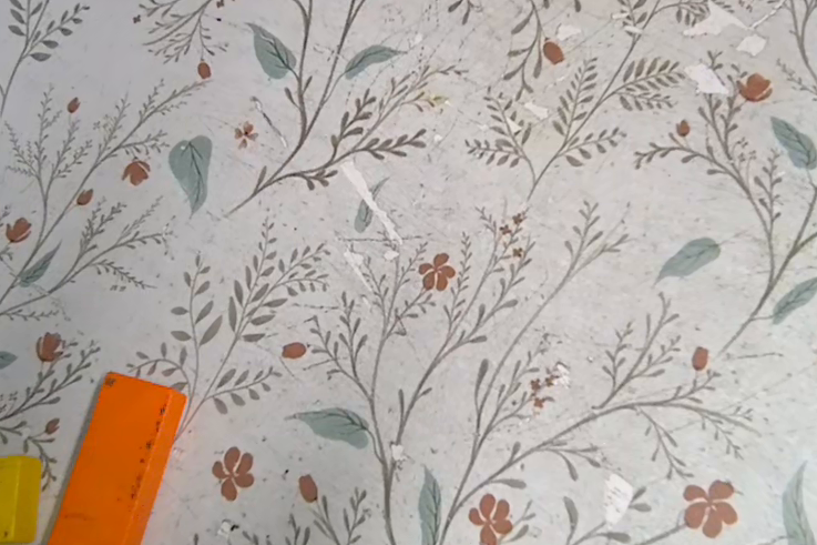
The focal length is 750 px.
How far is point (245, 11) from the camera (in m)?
0.336
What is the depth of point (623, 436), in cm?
26.2
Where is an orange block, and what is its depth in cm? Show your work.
Position in the image: (105, 532)
Endpoints: (60, 499), (147, 530)
Span in pixels = sqrt((147 - 60)**2 + (530 - 499)**2) = 92 px
True span ~ 3.3 cm
Depth = focal length * true span / span in pixels = 750 * 3.3 / 92 = 26.9 cm
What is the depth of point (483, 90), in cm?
30.9
